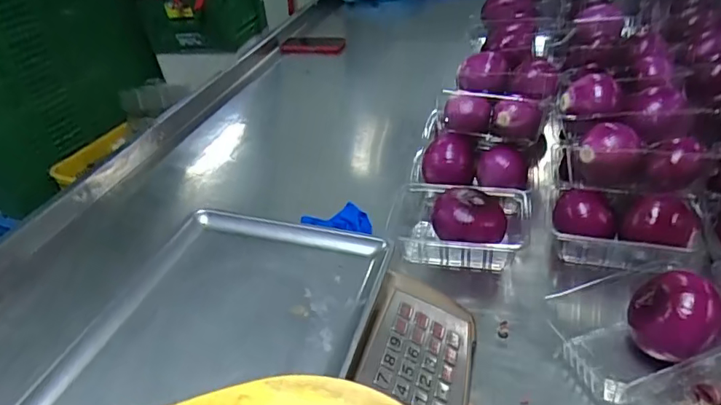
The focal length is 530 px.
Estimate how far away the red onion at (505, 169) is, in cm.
79.0
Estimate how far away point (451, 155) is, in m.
0.744
